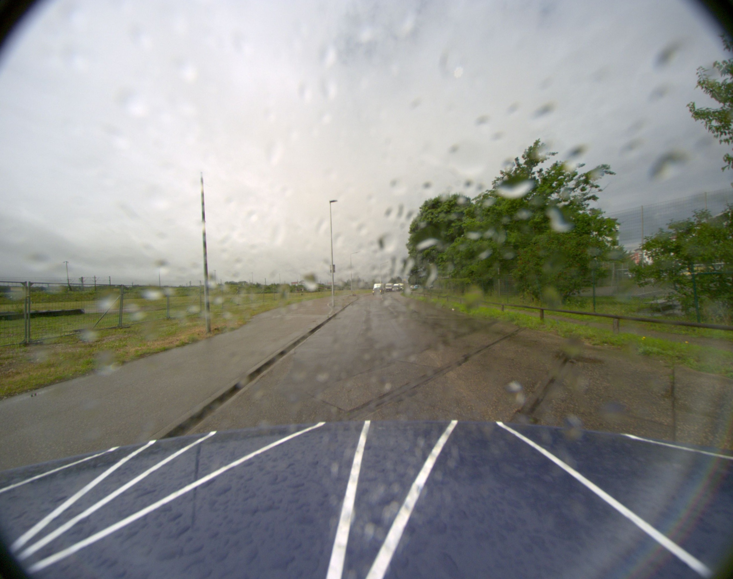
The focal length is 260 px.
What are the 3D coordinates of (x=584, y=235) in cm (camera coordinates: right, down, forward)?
(1253, -329, 1487)

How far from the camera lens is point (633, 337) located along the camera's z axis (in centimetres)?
734

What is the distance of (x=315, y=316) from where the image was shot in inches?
588

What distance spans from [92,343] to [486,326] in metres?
13.9

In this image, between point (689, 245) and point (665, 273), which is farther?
point (665, 273)

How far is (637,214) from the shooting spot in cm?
1724

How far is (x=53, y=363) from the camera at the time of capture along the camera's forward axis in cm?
635

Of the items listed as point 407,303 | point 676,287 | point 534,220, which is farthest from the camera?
point 407,303

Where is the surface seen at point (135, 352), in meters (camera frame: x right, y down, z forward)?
(-6.25, 1.62, 6.91)

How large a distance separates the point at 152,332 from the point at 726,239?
18750mm

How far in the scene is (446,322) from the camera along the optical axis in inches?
450

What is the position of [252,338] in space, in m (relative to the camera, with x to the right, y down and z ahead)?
(-3.90, 1.56, 8.75)

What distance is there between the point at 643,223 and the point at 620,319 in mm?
12352

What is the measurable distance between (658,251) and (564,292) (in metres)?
5.05

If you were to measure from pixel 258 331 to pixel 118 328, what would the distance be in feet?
26.2

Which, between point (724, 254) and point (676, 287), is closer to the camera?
point (724, 254)

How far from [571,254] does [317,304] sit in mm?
19960

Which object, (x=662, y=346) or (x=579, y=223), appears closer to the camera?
(x=662, y=346)

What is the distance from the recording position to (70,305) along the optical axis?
163ft

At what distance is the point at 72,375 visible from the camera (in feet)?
16.6

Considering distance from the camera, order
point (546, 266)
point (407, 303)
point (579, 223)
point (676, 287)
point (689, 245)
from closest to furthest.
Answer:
1. point (689, 245)
2. point (676, 287)
3. point (546, 266)
4. point (579, 223)
5. point (407, 303)

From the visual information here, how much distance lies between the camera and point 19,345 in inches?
338

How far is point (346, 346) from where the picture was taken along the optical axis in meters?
7.24
